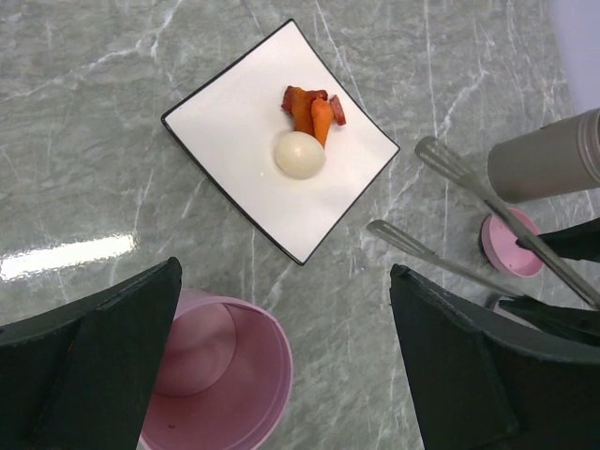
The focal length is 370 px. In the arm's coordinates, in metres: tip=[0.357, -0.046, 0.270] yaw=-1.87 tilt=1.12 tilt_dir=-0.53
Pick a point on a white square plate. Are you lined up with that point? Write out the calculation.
White square plate: pixel (234, 122)
Where the gripper would land, going straight down: (190, 284)
Gap right in the picture ~ 0.034 m
Gap up in the picture ~ 0.179 m
Picture right, in the arm's axes = (cos(yaw), sin(yaw)) = (cos(-1.87), sin(-1.87)) = (-0.295, -0.956)
Picture up, in the arm's axes = (-sin(yaw), cos(yaw)) = (0.956, -0.295)
Move = gap right * picture right + gap up * picture up = 0.034 * (-0.295, -0.956) + 0.179 * (0.956, -0.295) = (0.161, -0.085) m
Goal = tip + move = (0.357, -0.046) + (0.161, -0.085) = (0.518, -0.131) m
Length of the move = sqrt(0.161**2 + (-0.085)**2) = 0.182 m
Lined up (within 0.02 m)? 0.182 >= 0.02, so no
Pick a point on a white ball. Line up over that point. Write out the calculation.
White ball: pixel (300, 155)
Where the gripper would land, going straight down: (190, 284)
Gap right in the picture ~ 0.103 m
Gap up in the picture ~ 0.143 m
Picture right, in the arm's axes = (cos(yaw), sin(yaw)) = (cos(-1.87), sin(-1.87)) = (-0.295, -0.956)
Picture up, in the arm's axes = (-sin(yaw), cos(yaw)) = (0.956, -0.295)
Move = gap right * picture right + gap up * picture up = 0.103 * (-0.295, -0.956) + 0.143 * (0.956, -0.295) = (0.106, -0.141) m
Goal = tip + move = (0.357, -0.046) + (0.106, -0.141) = (0.463, -0.187) m
Length of the move = sqrt(0.106**2 + (-0.141)**2) = 0.176 m
Already lined up (within 0.02 m)? 0.176 >= 0.02, so no
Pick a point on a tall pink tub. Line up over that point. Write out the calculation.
Tall pink tub: pixel (220, 375)
Where the gripper would land, going straight down: (190, 284)
Gap right in the picture ~ 0.036 m
Gap up in the picture ~ -0.092 m
Picture right, in the arm's axes = (cos(yaw), sin(yaw)) = (cos(-1.87), sin(-1.87)) = (-0.295, -0.956)
Picture up, in the arm's axes = (-sin(yaw), cos(yaw)) = (0.956, -0.295)
Move = gap right * picture right + gap up * picture up = 0.036 * (-0.295, -0.956) + (-0.092) * (0.956, -0.295) = (-0.099, -0.007) m
Goal = tip + move = (0.357, -0.046) + (-0.099, -0.007) = (0.258, -0.053) m
Length of the move = sqrt((-0.099)**2 + (-0.007)**2) = 0.099 m
Already lined up (within 0.02 m)? 0.099 >= 0.02, so no
